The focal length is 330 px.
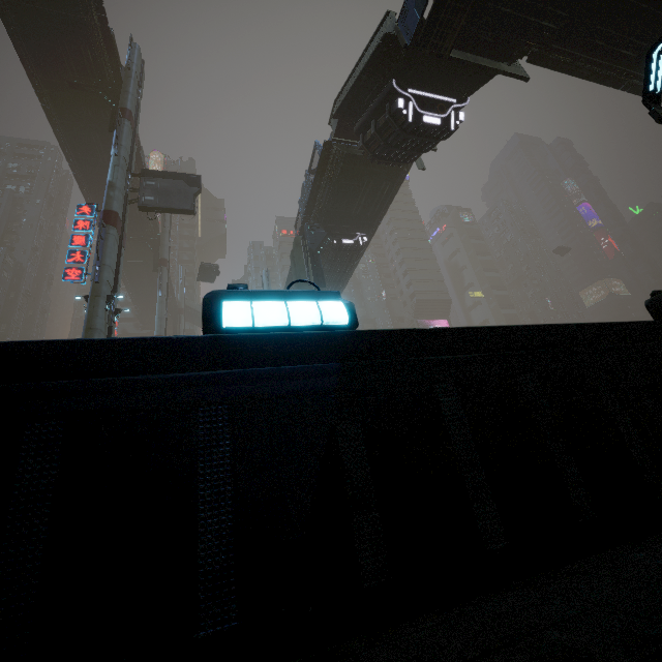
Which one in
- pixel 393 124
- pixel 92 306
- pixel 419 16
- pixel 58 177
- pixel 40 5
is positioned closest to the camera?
pixel 419 16

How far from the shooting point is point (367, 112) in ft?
50.6

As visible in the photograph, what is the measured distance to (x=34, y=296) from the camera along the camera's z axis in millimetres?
61281

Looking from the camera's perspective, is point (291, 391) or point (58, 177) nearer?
point (291, 391)

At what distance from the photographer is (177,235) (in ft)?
205

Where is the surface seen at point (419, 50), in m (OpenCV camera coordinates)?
(3.04, -9.66, 11.39)

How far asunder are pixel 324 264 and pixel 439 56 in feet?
50.5

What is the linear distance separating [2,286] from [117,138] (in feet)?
173

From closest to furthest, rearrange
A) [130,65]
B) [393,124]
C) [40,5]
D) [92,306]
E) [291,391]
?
[291,391] < [393,124] < [92,306] < [40,5] < [130,65]

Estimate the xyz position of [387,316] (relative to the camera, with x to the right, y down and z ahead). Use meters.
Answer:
(12.23, -3.25, 71.81)

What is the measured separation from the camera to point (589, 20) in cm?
1180

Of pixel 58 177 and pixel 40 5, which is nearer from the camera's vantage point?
pixel 40 5

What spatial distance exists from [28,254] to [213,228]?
32.6 metres

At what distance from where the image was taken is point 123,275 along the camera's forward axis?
138 feet

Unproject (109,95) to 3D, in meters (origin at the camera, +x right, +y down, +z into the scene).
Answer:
(-15.41, -16.34, 22.98)

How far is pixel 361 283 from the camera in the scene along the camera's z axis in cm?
7412

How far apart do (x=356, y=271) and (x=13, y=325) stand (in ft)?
204

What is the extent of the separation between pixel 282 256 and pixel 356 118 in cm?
5321

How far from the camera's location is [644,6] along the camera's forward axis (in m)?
11.7

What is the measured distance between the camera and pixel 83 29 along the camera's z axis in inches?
822

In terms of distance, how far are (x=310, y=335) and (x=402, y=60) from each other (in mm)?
14454

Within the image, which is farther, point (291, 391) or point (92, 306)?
point (92, 306)

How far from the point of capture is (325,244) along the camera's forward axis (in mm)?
22125
